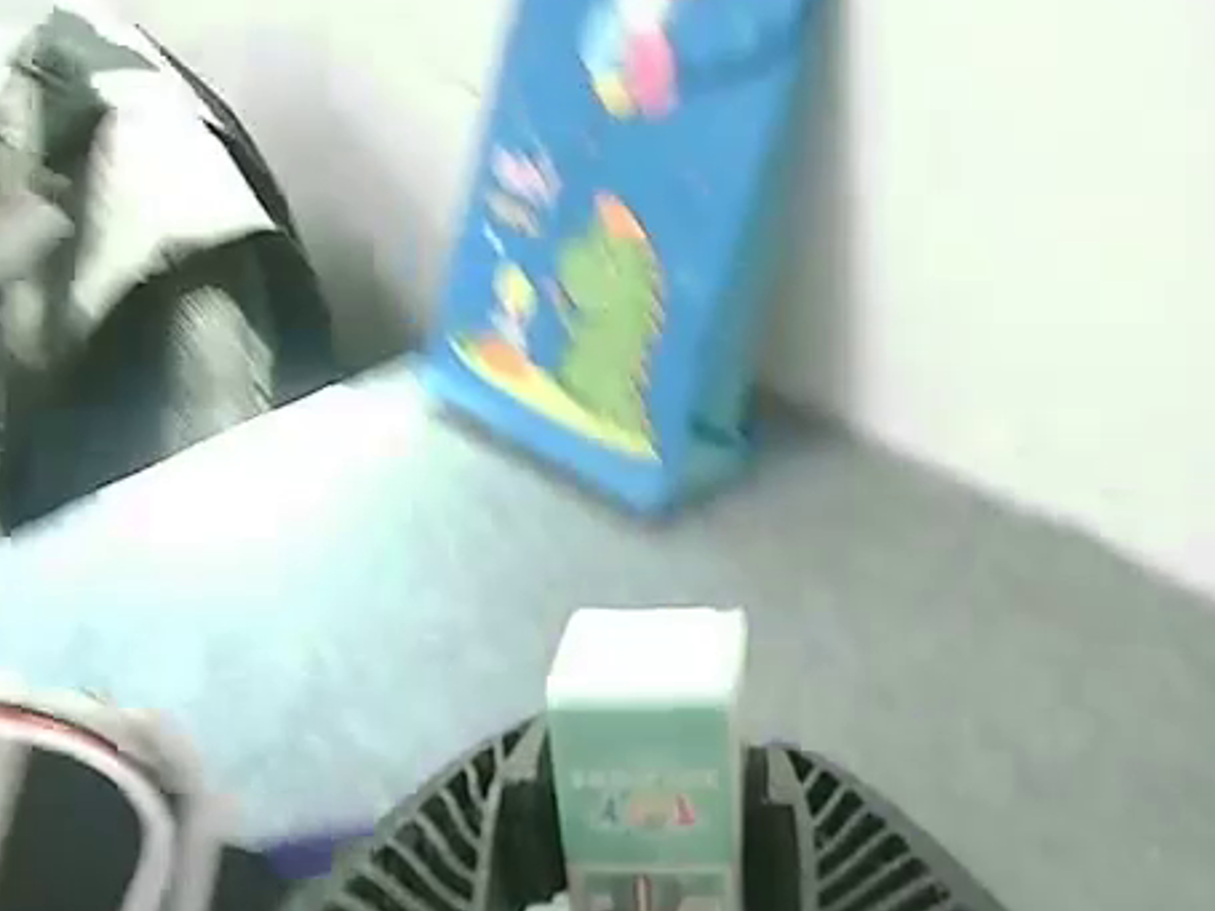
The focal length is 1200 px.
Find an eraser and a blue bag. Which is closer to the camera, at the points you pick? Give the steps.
Eraser: pixel (642, 888), depth ≈ 12.3 cm
Blue bag: pixel (639, 193), depth ≈ 57.4 cm
Comparison: 12.3 < 57.4
Closer: eraser
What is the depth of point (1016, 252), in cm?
52.1
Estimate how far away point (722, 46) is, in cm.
54.2
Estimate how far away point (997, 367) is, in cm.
55.6
